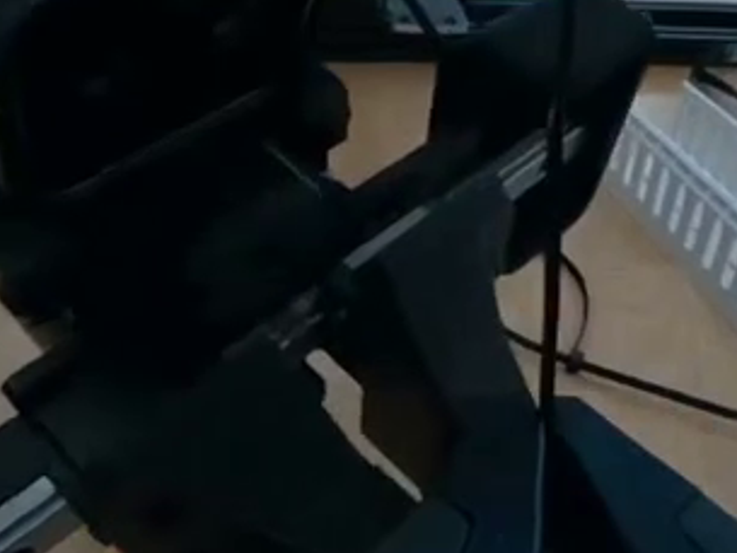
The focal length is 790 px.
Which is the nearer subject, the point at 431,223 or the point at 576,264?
the point at 431,223

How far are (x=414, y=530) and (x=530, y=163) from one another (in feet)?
0.34

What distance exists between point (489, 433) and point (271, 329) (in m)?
0.05

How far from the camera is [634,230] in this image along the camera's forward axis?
1.223ft

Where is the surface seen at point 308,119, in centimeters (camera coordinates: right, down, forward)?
(-1.0, -2.6, 13.4)

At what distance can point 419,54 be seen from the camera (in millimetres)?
508

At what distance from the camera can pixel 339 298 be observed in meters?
0.13

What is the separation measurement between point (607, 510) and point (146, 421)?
0.226ft

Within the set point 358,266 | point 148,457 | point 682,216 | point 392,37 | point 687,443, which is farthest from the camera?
point 392,37

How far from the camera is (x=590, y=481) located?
2.93 inches

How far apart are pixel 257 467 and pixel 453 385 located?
3.5 centimetres

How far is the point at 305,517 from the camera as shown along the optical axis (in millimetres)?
113

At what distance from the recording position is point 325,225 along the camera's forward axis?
5.29 inches

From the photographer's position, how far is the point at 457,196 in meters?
0.14

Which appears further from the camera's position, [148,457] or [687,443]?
[687,443]

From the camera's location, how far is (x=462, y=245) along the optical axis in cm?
13.9

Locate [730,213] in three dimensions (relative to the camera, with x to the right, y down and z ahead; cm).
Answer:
(15.0, -2.6, 31.0)

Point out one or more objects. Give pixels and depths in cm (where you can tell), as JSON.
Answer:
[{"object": "loose ziptie", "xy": [670, 394], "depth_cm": 28.7}, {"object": "thin black ziptie", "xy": [554, 220]}]
